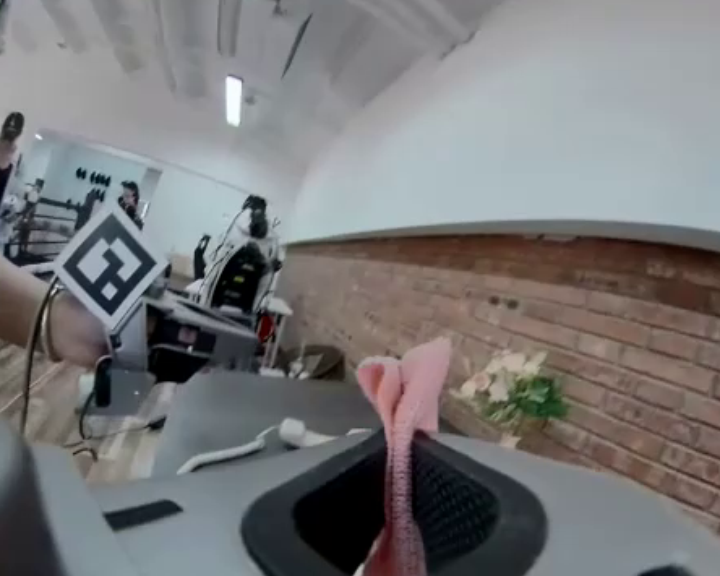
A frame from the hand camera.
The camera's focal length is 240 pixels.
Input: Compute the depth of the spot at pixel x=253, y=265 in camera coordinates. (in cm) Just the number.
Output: 149.6
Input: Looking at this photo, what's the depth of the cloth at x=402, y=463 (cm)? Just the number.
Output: 8.7
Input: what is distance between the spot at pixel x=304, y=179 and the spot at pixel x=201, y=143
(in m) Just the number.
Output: 1.786
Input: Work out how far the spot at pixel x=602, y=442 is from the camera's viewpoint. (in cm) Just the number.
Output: 33.4
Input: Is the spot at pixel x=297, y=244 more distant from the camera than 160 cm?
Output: Yes
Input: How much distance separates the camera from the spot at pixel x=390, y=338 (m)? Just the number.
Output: 1.181
